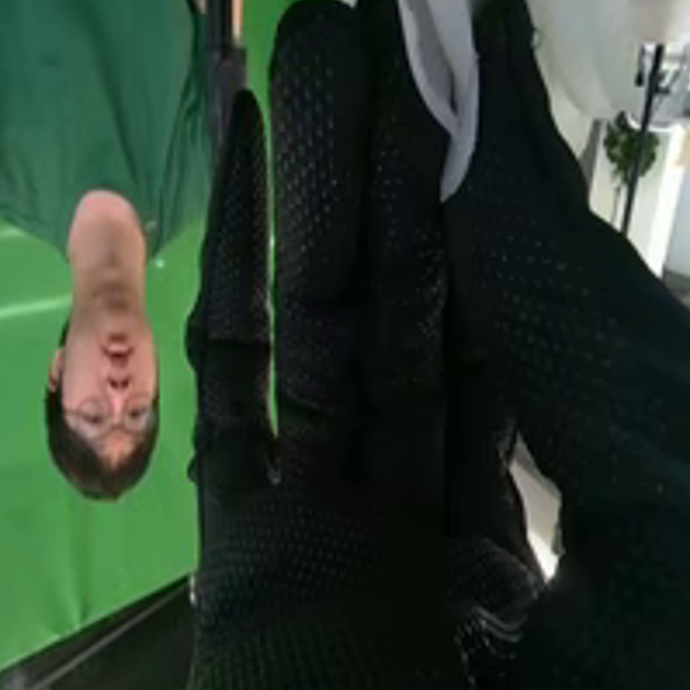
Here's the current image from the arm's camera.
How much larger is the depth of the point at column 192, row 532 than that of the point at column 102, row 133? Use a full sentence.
The distance from the camera to the point at column 192, row 532 minus the distance to the point at column 102, row 133 comes out to 771 mm.
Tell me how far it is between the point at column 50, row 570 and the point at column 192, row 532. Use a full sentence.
From the point at column 50, row 570 to the point at column 192, row 532 it is 404 mm.
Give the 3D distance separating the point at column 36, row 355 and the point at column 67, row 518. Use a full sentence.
The point at column 67, row 518 lies at a distance from the point at column 36, row 355 of about 307 mm.
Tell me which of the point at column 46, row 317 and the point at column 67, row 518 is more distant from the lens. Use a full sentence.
Ranking the point at column 46, row 317 and the point at column 67, row 518 by depth, the farther comes out as the point at column 67, row 518.
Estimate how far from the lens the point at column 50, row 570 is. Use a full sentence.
The point at column 50, row 570 has a depth from the camera of 1109 mm.
